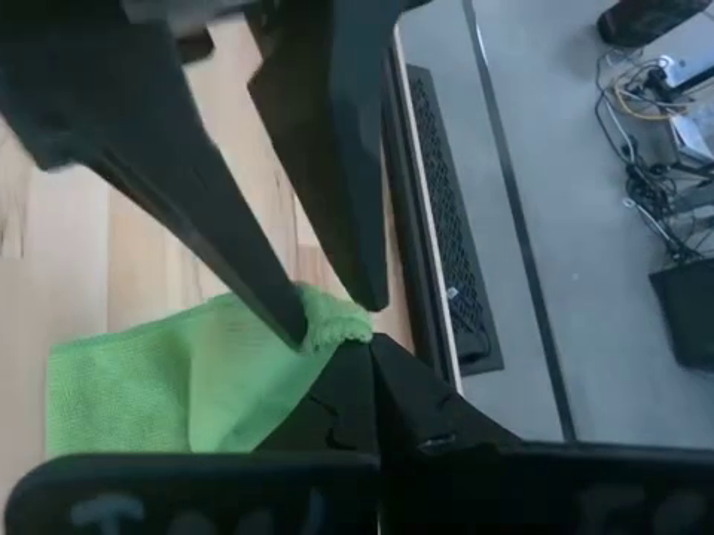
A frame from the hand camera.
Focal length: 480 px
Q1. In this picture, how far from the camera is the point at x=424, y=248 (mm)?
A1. Around 402 millimeters

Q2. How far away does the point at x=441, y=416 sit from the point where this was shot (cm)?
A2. Around 6.8 centimeters

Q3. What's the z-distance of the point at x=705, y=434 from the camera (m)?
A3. Around 2.264 meters

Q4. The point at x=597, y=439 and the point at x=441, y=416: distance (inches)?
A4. Around 81.1 inches

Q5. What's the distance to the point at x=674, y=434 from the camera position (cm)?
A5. Around 213.2 centimeters

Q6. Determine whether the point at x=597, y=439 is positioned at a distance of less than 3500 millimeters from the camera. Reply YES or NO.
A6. YES

